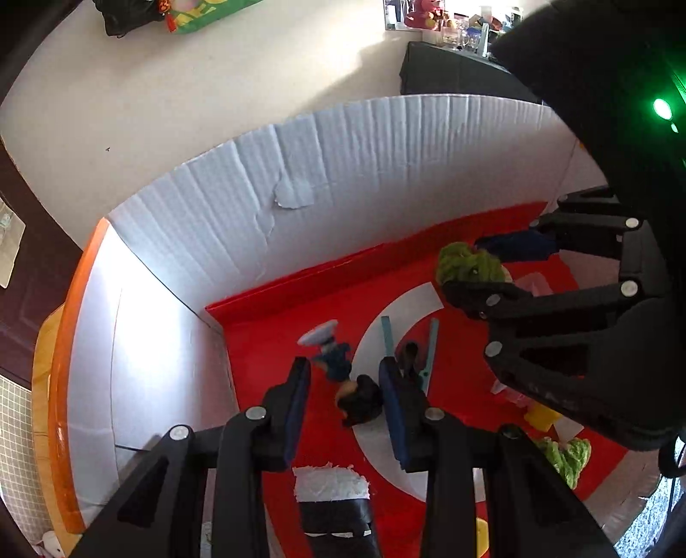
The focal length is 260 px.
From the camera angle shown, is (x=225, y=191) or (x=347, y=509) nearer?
(x=347, y=509)

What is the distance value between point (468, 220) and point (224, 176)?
5.95 inches

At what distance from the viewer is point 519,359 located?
0.230 ft

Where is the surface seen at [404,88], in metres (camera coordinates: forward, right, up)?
(0.868, 0.263, 0.923)

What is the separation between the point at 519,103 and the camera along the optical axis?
0.303 feet

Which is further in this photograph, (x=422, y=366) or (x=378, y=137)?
(x=422, y=366)

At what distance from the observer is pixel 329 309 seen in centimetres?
16.0

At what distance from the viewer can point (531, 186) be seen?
0.15 m

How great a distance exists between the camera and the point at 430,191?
13.6 cm

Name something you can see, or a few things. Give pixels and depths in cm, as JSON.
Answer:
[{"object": "small figurine", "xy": [343, 373], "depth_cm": 13.1}, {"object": "big cardboard box", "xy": [214, 214], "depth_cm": 10.4}]

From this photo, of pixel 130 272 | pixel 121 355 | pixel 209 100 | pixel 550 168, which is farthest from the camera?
pixel 209 100

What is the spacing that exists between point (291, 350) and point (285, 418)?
76mm

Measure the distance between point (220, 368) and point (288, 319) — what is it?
0.06m

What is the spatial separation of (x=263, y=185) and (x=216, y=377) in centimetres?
11.7

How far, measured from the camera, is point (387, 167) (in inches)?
4.61

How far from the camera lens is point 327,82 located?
0.80 meters

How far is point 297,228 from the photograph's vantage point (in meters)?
0.13

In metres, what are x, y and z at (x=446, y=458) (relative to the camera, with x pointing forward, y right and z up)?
(0.058, 0.028, -0.043)
